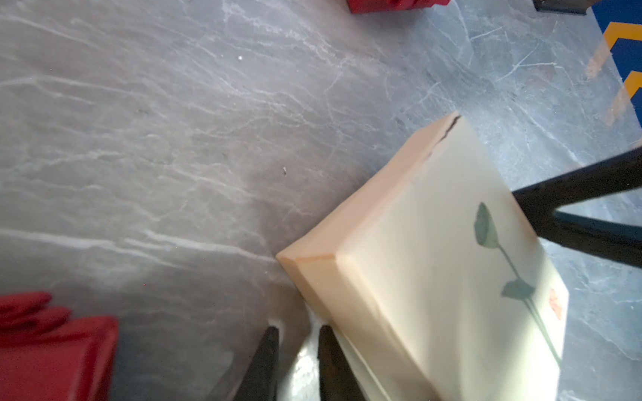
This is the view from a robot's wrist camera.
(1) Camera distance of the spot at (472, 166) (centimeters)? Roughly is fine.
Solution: 10 centimeters or so.
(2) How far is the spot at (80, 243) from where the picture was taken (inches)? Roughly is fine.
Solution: Its depth is about 3 inches.
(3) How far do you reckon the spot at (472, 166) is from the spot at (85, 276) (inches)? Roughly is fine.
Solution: Approximately 5 inches.
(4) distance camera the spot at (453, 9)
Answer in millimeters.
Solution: Its depth is about 213 millimeters.
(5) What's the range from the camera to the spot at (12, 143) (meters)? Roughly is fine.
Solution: About 0.07 meters.
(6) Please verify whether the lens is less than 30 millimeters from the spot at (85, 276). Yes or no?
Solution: No
